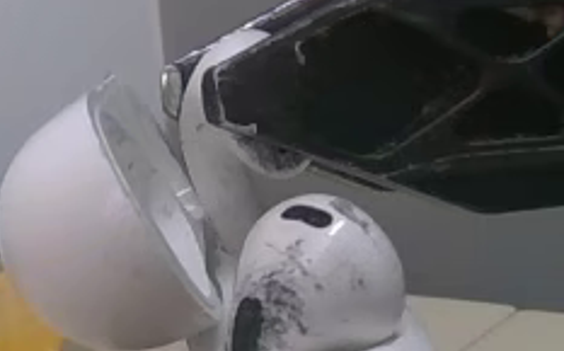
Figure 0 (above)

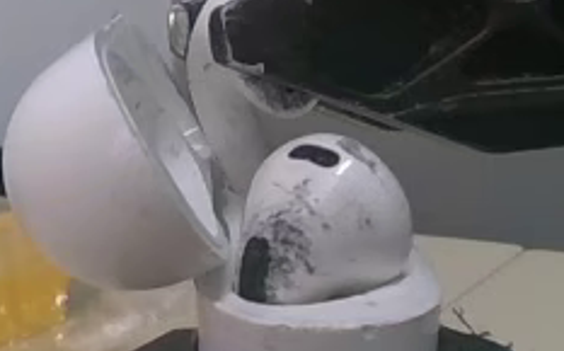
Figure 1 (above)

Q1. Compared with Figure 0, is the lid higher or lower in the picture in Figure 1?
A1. higher

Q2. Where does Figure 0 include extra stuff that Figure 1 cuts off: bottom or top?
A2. top

